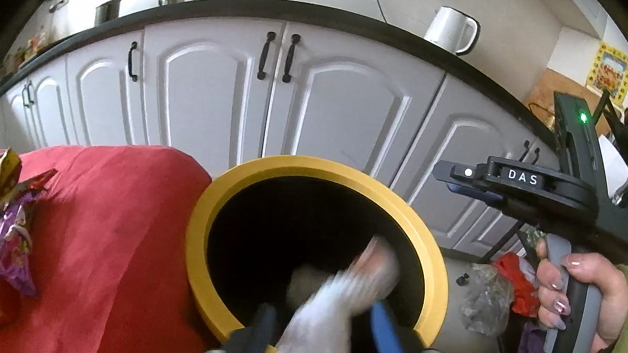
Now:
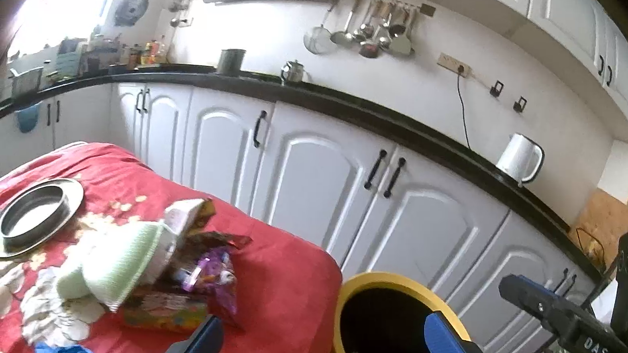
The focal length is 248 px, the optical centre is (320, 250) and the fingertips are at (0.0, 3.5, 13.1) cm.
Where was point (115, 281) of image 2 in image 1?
out of view
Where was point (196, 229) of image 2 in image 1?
[9, 192]
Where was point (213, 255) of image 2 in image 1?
[10, 213]
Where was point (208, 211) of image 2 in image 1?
[13, 163]
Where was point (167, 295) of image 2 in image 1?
out of view
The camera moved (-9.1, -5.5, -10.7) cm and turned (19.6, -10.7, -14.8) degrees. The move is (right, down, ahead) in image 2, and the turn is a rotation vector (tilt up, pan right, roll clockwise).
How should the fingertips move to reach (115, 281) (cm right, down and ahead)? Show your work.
In image 1: out of view, so can't triangulate
Depth by eye ≈ 12.8 cm
Right of the camera ≈ -14.4 cm
Down from the camera ≈ 2.2 cm
Offset = (right, down, depth) − fingertips = (-14.4, 2.2, 12.8) − (0.0, 3.5, 13.1) = (-14.4, -1.3, -0.3) cm
Would the fingertips close on that exact spot? no
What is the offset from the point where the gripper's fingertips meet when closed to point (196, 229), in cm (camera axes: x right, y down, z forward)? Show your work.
In image 1: (9, 192)
Lens distortion: too large to triangulate
Depth by eye ≈ 23.6 cm
Right of the camera ≈ -13.0 cm
Down from the camera ≈ -2.2 cm
Offset = (right, down, depth) − fingertips = (-13.0, -2.2, 23.6) − (0.0, 3.5, 13.1) = (-13.0, -5.7, 10.5) cm
Would the fingertips close on that exact spot? no
